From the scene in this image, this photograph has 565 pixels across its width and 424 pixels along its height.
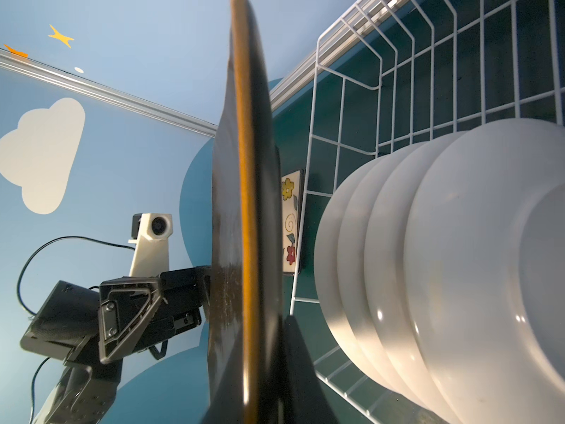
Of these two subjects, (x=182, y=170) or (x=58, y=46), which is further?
(x=182, y=170)

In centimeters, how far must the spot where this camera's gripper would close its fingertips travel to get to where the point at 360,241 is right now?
10.9

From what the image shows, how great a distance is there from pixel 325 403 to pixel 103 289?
0.254 metres

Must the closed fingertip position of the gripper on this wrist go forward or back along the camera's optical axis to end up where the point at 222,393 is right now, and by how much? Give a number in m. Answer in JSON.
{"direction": "back", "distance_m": 0.034}

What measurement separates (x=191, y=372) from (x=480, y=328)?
0.877 meters

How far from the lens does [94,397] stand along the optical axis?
0.950 feet

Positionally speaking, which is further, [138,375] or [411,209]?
[138,375]

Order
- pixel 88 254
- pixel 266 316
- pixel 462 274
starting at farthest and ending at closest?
pixel 88 254, pixel 462 274, pixel 266 316

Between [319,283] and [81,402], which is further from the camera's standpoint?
[81,402]

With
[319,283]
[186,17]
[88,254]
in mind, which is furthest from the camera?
[88,254]

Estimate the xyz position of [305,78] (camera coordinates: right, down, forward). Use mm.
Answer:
(45, -258, 477)

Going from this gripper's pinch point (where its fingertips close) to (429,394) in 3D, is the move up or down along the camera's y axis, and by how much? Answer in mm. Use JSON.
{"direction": "down", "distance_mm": 60}

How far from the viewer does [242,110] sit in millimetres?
63

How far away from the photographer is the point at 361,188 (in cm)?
19.5

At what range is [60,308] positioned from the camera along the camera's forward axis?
0.818 ft

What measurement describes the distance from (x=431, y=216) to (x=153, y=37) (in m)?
0.602

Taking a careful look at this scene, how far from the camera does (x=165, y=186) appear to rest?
756mm

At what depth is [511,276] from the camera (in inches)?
5.39

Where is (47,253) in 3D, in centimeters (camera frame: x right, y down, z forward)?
(-62.9, 10.3, 58.8)

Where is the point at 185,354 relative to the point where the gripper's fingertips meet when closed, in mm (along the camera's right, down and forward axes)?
(-309, 386, 681)

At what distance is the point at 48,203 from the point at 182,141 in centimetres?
40.7

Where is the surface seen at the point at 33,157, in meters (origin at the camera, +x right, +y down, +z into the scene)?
(-0.674, -0.137, 0.571)

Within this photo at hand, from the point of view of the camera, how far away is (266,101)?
66 mm

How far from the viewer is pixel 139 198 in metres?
0.712

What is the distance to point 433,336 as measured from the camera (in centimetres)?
14.3

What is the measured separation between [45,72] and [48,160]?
0.736 feet

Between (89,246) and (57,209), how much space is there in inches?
4.94
